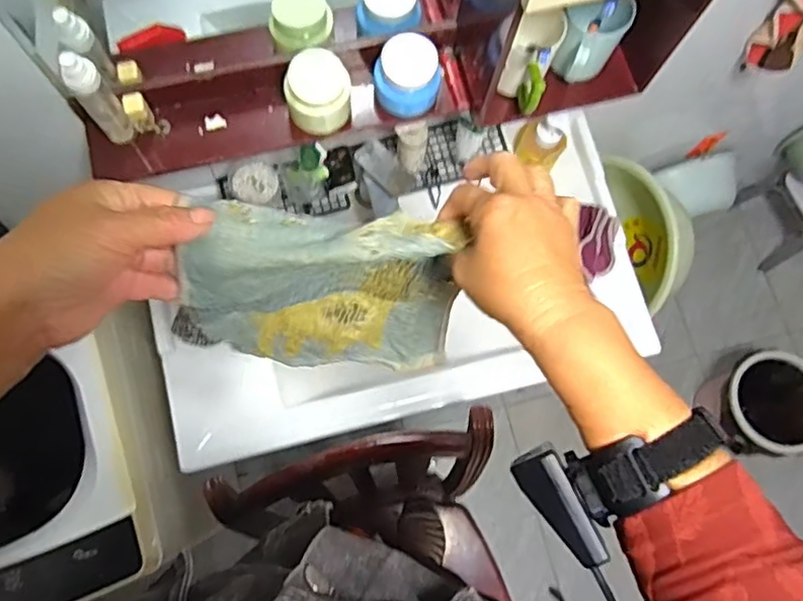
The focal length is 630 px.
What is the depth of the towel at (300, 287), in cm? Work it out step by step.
Edges: (177, 272), (456, 293)
Actual size ≈ 21.2 cm
Apparent size = √((456 - 177)² + (293 - 272)²) = 280 px
Depth = focal length · actual size / apparent size = 630 · 21.2 / 280 = 47.7 cm
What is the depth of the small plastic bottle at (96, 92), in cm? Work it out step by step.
Edges: (60, 52), (131, 142)
Actual size ≈ 13.5 cm
Apparent size = √((131 - 60)² + (142 - 52)²) = 115 px
Depth = focal length · actual size / apparent size = 630 · 13.5 / 115 = 74.0 cm
